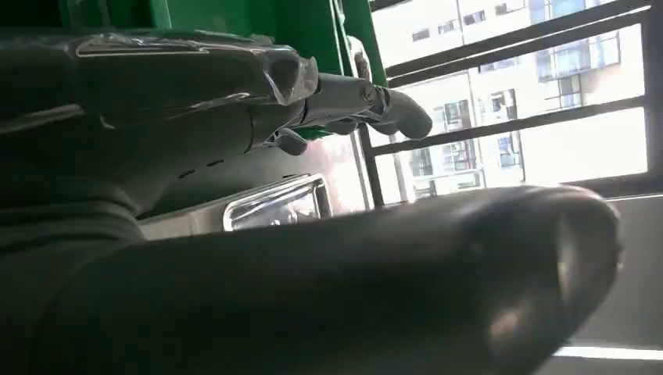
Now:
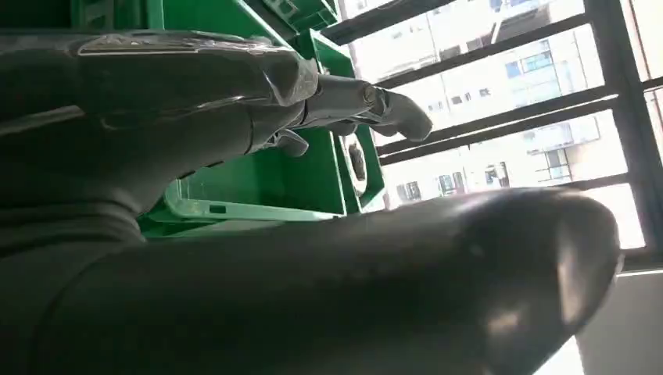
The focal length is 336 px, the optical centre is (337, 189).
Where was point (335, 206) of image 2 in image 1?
hidden
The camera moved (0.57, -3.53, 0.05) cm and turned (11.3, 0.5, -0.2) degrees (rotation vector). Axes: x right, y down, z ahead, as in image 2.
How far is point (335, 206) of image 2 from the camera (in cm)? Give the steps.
Match in image 1: hidden, so can't triangulate
Depth by eye ≈ 57.8 cm
